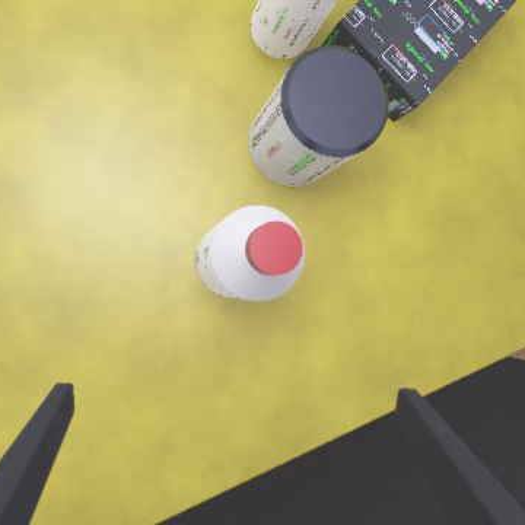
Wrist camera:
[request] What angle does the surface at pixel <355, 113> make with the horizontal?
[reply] 0°
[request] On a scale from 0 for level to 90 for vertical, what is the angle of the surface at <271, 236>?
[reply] 0°
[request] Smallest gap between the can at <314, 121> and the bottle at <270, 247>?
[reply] 1.7 in
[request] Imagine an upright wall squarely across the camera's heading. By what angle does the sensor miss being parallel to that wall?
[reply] 77°
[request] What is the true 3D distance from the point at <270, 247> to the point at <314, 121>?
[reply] 3.9 in
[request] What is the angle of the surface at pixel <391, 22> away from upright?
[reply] 90°
